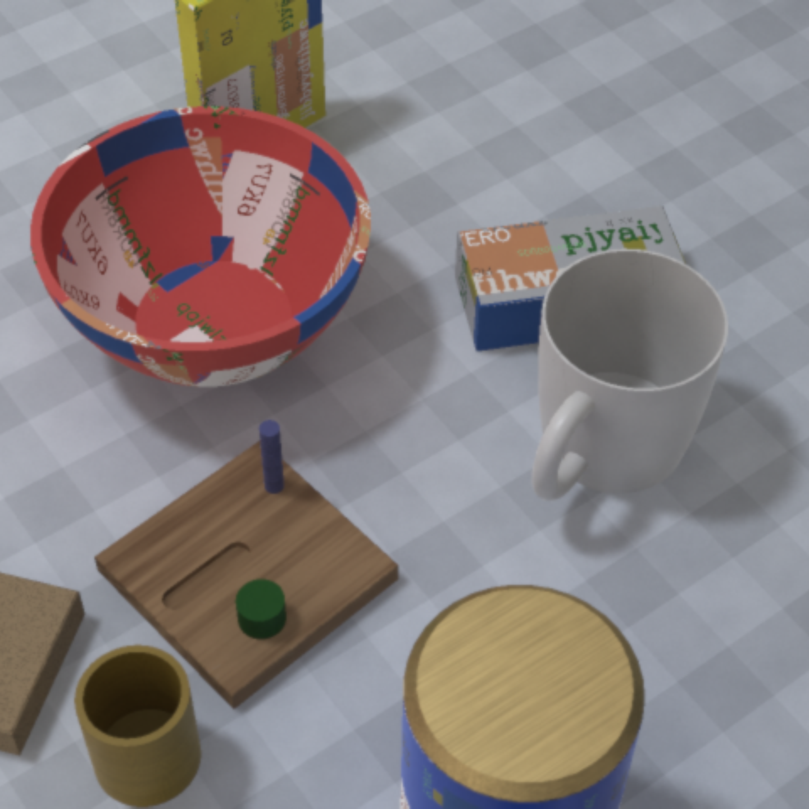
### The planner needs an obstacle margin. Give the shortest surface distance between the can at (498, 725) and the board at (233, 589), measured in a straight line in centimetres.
about 6.5 cm

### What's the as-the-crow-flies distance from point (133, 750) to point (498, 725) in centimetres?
about 13.6 cm

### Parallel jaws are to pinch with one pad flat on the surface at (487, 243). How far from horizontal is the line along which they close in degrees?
about 90 degrees

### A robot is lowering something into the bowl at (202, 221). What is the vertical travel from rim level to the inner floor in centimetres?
about 6.0 cm

